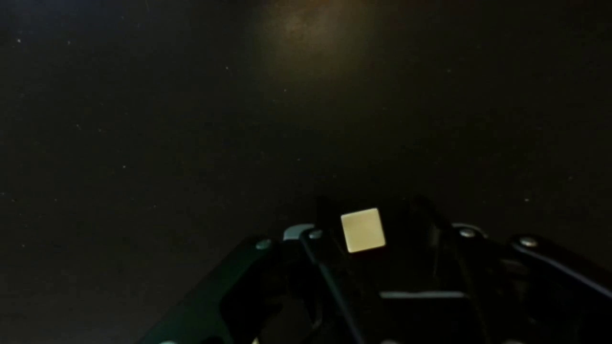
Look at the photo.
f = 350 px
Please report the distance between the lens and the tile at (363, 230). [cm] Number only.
17.5
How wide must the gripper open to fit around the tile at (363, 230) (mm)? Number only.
20
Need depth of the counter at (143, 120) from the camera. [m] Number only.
0.186
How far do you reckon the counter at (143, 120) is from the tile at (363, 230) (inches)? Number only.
5.1
